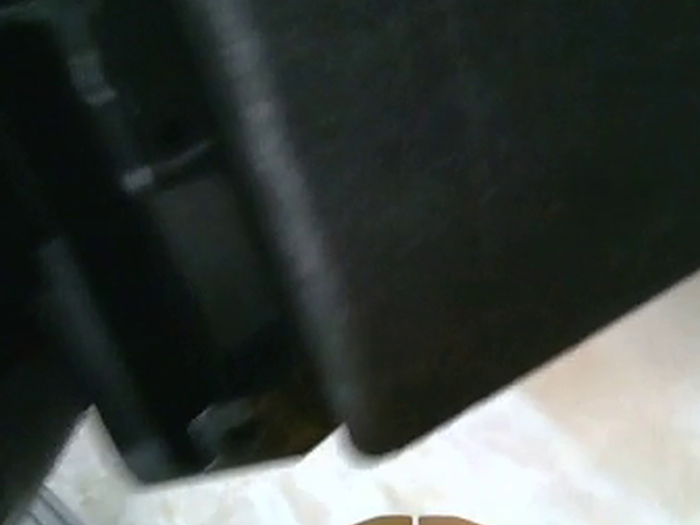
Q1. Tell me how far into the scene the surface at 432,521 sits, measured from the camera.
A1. about 8.7 cm

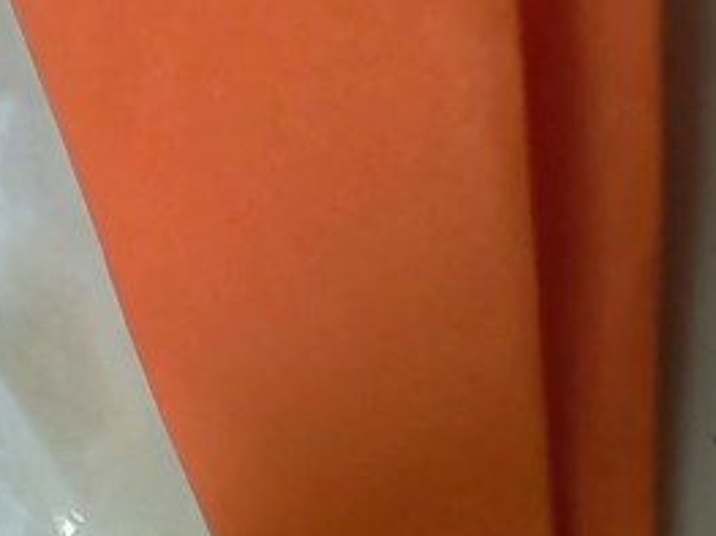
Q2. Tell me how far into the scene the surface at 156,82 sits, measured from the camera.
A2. about 7.9 cm

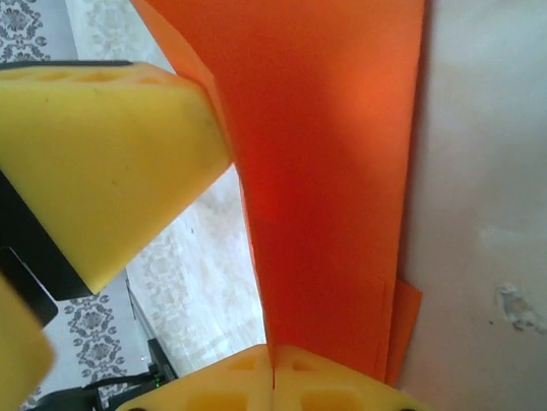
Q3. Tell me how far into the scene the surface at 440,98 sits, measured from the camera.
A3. about 6.4 cm

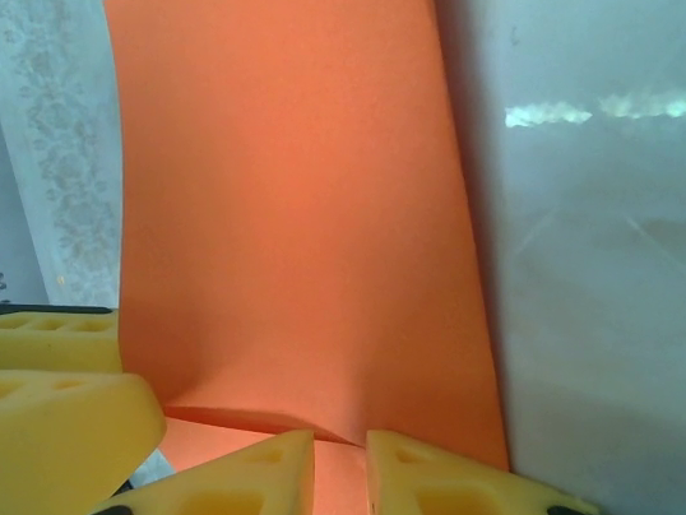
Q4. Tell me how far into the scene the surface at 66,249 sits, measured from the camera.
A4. about 35.3 cm

